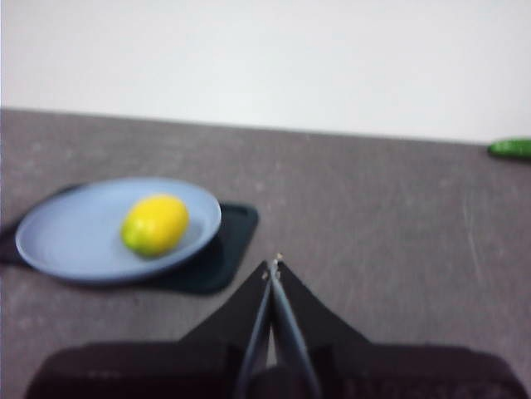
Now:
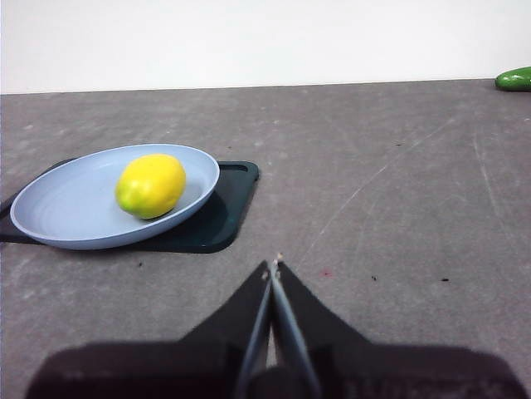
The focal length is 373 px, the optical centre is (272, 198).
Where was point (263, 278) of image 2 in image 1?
on the gripper
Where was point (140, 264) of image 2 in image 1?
[137, 302]
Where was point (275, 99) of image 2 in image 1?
[279, 142]
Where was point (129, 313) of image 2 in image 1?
hidden
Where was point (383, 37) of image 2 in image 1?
[385, 95]
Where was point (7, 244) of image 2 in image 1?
[8, 269]
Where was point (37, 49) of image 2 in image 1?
[54, 70]
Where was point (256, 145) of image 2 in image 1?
[257, 188]
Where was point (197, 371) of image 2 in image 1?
on the gripper
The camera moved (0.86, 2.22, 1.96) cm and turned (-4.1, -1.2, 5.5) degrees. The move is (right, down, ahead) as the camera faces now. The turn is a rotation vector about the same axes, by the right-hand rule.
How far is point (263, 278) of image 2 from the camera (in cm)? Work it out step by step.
Same point in image 1: it moves with the camera, so can't triangulate
Estimated depth ≈ 11.2 cm
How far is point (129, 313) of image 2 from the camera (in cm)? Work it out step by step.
Same point in image 1: hidden, so can't triangulate
Estimated depth ≈ 28.1 cm
